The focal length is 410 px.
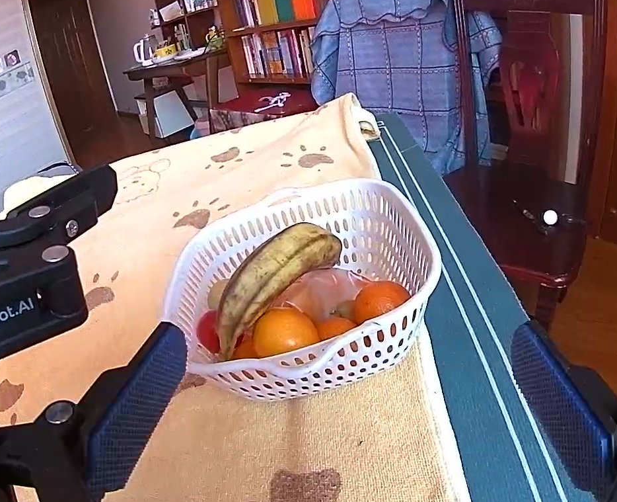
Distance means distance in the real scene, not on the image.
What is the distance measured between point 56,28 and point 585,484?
5950mm

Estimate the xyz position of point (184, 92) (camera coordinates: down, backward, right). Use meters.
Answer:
(-1.233, -2.979, -1.012)

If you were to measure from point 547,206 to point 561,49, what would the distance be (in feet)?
1.749

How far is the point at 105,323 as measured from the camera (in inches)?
13.82

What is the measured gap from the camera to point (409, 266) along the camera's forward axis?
26.3 cm

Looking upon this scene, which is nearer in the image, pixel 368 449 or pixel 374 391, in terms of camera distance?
pixel 368 449

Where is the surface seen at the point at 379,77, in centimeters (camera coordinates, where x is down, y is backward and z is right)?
(-52.9, -115.6, 21.3)

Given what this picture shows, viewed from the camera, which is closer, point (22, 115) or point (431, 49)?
point (431, 49)

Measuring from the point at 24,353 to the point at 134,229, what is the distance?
0.671 ft

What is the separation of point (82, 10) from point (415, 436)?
6029 millimetres

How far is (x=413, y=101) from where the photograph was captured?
43.35 inches

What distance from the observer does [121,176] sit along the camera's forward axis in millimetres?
595

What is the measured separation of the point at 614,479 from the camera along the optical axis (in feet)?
0.173

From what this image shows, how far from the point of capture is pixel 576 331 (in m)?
0.989

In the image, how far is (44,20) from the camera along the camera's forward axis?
12.449ft

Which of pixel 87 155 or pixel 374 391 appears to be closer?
pixel 374 391

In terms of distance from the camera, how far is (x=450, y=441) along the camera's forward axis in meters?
0.199
